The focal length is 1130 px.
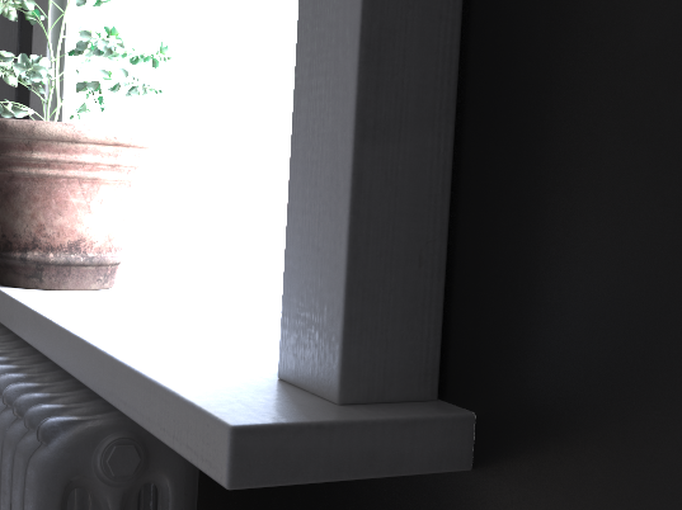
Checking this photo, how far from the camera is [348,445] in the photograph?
121 centimetres

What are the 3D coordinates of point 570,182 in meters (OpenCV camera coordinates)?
(0.23, -0.07, 1.13)

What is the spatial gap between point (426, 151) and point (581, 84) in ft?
0.79

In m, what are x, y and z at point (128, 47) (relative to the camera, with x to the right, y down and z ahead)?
(-0.53, -0.52, 2.85)

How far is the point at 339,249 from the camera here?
4.24ft

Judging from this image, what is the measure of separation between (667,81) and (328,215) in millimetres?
454

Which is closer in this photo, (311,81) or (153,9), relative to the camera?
(311,81)

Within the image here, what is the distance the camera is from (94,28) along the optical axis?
2.73 metres

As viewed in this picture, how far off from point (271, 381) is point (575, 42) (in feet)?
1.89

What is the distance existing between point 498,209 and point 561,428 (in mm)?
259

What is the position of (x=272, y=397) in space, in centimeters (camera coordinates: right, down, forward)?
(-8, 17, 131)

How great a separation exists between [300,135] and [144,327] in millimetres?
597

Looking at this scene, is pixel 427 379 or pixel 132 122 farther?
pixel 132 122

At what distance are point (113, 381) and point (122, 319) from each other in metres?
0.42

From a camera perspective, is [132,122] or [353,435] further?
[132,122]

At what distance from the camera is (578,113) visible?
113cm

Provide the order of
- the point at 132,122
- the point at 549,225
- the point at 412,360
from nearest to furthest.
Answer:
the point at 549,225 → the point at 412,360 → the point at 132,122

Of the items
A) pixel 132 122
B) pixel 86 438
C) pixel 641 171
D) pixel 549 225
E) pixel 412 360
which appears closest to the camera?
pixel 641 171

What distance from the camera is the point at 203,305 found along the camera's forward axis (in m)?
2.24

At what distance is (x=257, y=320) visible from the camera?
6.71 feet

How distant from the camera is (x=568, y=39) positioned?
3.75 ft

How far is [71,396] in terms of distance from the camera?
1.76 meters

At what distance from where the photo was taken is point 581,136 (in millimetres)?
1121
